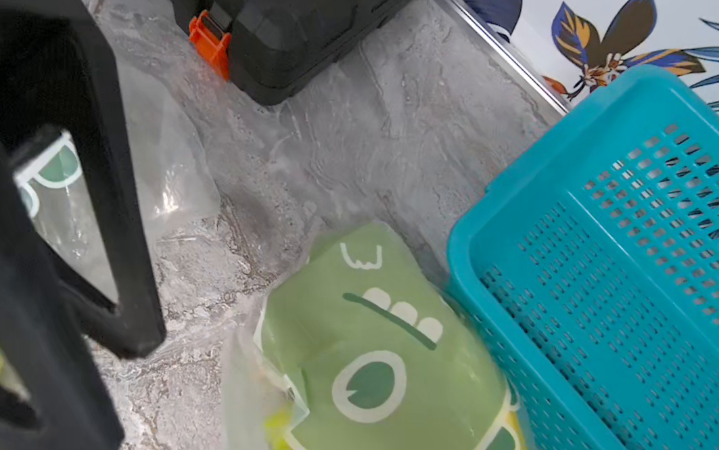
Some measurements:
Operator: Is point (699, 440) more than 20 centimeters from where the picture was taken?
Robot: yep
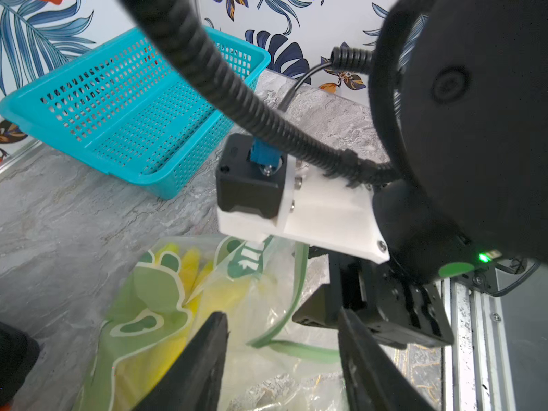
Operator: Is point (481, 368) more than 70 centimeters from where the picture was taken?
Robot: nope
